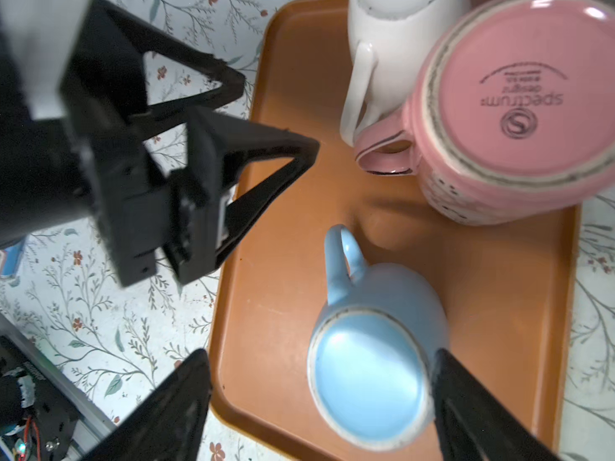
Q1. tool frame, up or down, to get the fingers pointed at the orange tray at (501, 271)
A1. down

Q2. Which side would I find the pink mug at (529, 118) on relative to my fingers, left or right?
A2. right

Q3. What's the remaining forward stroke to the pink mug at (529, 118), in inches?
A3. 1.9 in

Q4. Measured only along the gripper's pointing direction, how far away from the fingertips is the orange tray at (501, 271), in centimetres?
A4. 9.7 cm

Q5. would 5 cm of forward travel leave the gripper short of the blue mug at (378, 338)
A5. no

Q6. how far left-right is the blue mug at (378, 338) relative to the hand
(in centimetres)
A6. right by 2.6 cm

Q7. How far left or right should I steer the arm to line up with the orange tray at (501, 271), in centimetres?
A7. right by 13.2 cm

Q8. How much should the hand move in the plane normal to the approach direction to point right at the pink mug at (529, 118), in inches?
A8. right by 3.3 in and up by 2.6 in

